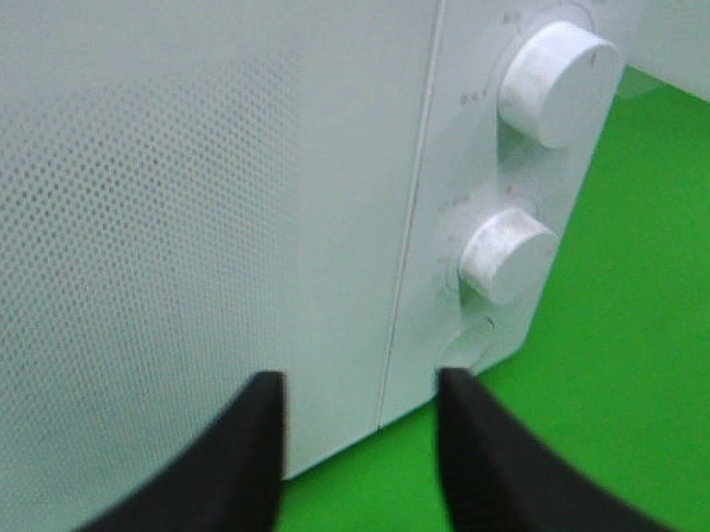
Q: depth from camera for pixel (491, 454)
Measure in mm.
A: 89mm or so.
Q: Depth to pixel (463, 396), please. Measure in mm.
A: I'd say 105mm.
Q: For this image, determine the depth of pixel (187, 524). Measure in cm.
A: Depth: 7.3cm.
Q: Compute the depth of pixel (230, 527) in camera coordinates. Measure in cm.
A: Maybe 8.2cm.
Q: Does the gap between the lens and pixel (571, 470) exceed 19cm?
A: no
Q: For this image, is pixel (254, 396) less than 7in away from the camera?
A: yes
